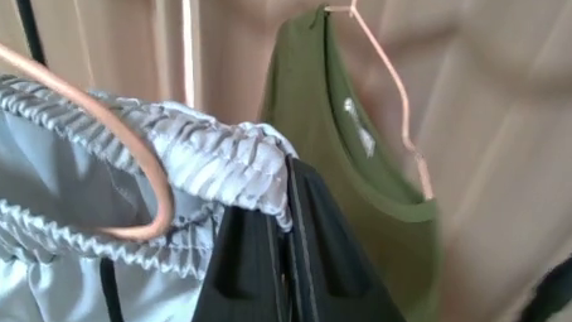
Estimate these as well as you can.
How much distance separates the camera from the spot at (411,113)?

The depth is 0.570 meters.

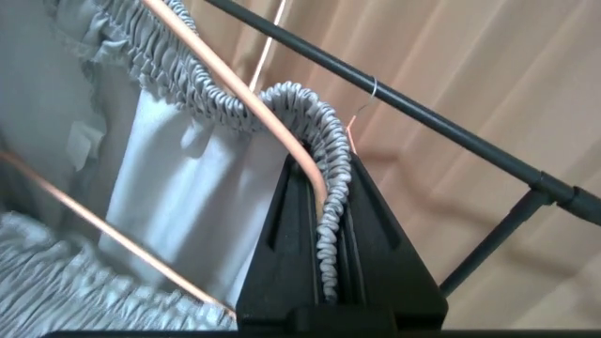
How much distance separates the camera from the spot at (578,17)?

The depth is 0.445 meters.

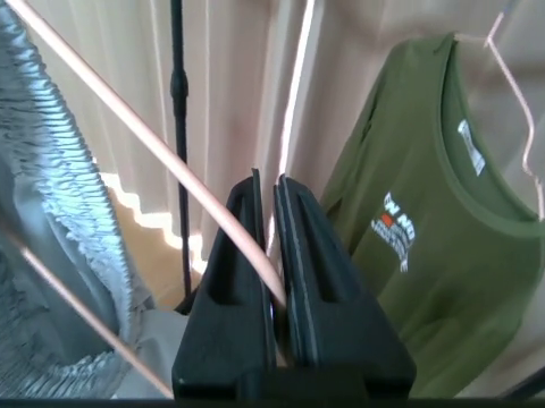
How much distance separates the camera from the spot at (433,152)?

The depth is 0.429 meters.

